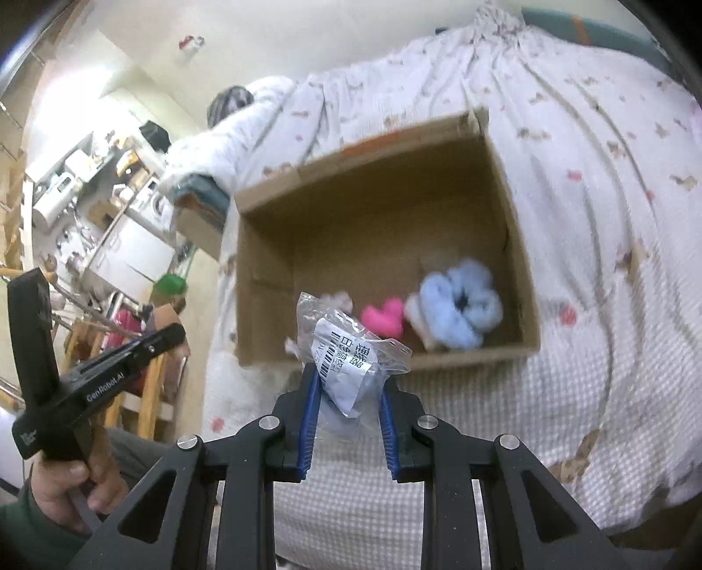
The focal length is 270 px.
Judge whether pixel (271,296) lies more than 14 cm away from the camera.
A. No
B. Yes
B
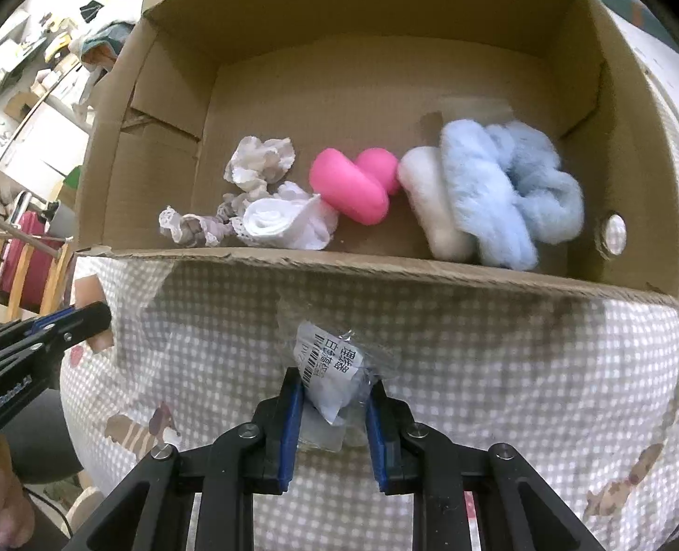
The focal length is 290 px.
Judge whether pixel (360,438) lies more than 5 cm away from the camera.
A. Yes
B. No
A
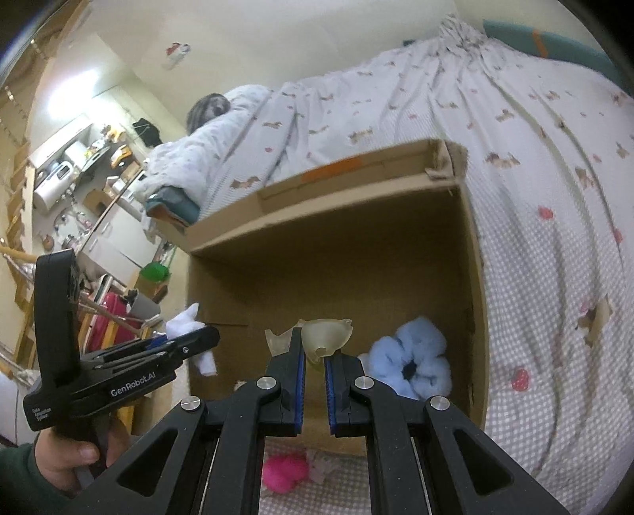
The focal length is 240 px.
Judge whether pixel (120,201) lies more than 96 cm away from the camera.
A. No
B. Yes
B
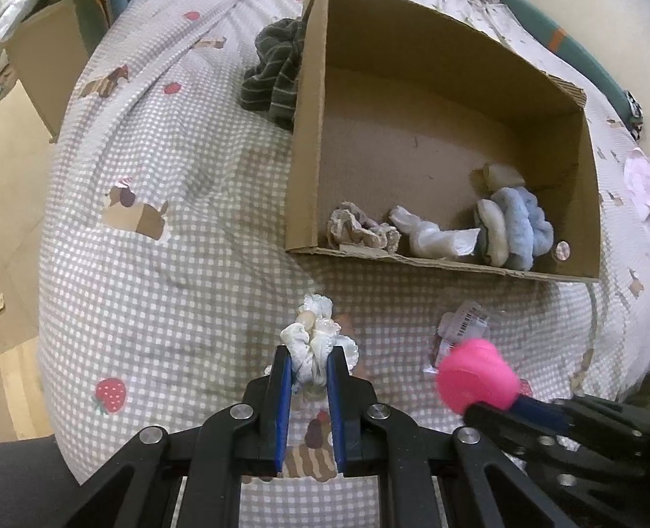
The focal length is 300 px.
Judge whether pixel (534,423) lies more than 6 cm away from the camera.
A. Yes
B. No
A
